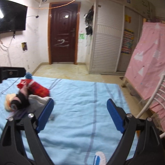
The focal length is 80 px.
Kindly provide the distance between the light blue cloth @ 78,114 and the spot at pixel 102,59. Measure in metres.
1.81

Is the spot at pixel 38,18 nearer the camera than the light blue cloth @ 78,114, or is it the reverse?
light blue cloth @ 78,114

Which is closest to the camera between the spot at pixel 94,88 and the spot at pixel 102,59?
spot at pixel 94,88

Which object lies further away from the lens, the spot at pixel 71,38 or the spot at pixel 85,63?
spot at pixel 85,63

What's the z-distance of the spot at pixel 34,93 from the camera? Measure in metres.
0.18

